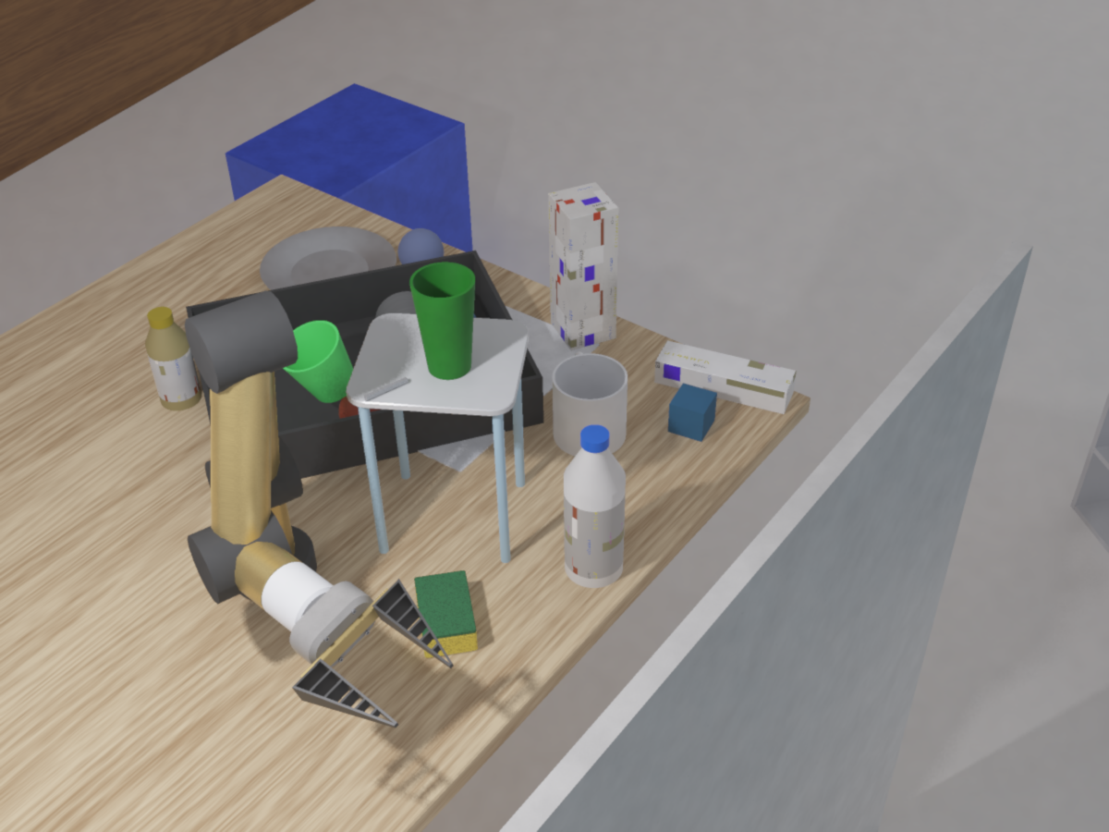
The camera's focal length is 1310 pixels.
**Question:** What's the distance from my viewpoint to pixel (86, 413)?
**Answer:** About 1.69 meters.

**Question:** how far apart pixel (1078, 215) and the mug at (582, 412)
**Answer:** About 2.46 meters.

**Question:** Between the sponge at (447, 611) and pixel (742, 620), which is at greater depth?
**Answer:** The sponge at (447, 611).

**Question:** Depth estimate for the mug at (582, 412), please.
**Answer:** About 1.56 meters.

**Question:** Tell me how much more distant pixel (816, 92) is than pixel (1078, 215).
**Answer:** About 0.56 meters.

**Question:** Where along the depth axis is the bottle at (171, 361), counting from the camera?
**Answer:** About 1.64 meters.

